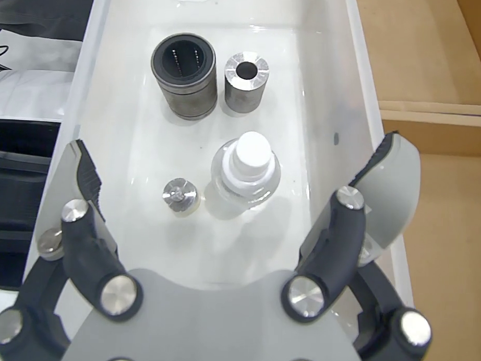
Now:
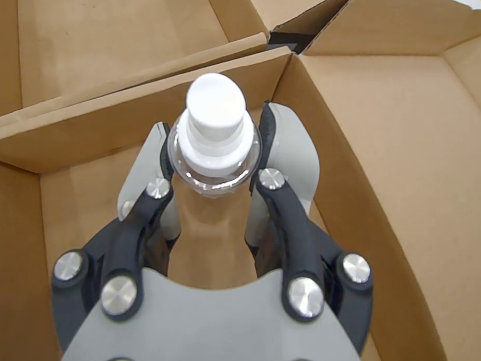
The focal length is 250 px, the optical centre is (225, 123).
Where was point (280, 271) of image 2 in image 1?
on the gripper
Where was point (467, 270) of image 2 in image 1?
out of view
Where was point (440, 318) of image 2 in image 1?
out of view
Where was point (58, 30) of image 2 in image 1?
hidden
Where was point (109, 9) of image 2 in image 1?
[388, 21]
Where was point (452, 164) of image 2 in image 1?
out of view
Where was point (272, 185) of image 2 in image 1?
moved
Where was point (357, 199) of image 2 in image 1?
out of view
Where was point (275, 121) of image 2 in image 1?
moved
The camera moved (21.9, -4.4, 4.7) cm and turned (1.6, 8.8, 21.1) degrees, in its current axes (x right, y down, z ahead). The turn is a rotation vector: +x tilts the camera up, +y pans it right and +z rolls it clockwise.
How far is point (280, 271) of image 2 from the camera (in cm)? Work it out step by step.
Same point in image 1: it moves with the camera, so can't triangulate
Depth by eye ≈ 6.3 cm
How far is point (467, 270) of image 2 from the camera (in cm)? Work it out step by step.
Same point in image 1: out of view, so can't triangulate
Depth by eye ≈ 12.7 cm
